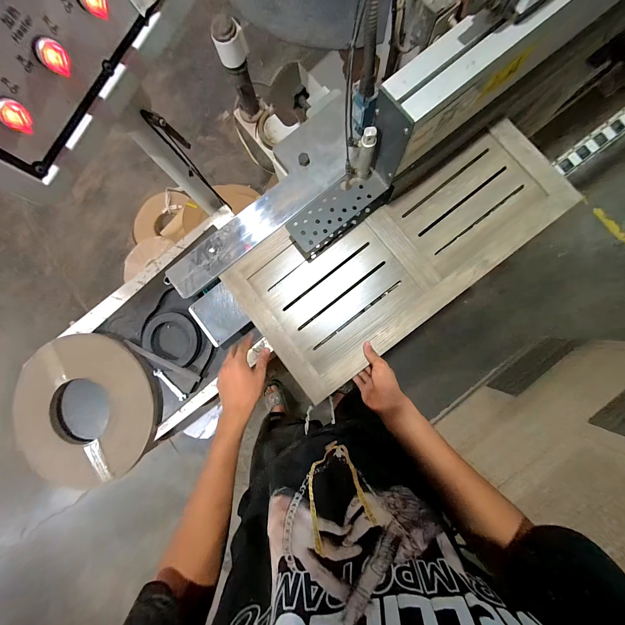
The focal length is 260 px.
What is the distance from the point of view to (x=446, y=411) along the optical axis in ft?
4.717

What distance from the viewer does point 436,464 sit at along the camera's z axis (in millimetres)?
432

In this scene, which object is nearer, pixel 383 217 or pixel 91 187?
pixel 383 217

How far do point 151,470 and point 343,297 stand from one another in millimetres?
1609

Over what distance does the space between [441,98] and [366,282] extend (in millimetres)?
349

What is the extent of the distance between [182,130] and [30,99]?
1699 mm

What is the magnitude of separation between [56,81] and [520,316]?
176.5 centimetres

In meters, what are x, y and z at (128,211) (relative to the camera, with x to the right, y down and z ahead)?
(-1.264, -0.695, 1.806)

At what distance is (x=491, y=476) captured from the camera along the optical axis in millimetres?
891

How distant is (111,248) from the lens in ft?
6.135

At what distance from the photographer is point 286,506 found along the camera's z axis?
0.325 metres

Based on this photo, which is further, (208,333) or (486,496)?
(208,333)

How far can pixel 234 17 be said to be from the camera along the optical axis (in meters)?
0.731

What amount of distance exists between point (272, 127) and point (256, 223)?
63.1 cm

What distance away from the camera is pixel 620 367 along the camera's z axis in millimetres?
772

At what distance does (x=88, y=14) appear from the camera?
0.307m

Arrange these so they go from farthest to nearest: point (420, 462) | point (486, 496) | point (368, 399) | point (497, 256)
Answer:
point (497, 256) → point (368, 399) → point (420, 462) → point (486, 496)

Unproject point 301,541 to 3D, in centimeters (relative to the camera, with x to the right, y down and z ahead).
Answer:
(-1.1, 24.1, 27.6)

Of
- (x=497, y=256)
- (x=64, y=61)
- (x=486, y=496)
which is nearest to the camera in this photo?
(x=64, y=61)

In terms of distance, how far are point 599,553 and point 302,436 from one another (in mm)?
482

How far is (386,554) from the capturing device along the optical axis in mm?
240

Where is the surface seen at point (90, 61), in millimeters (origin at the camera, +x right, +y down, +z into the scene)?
(-279, -316, 330)
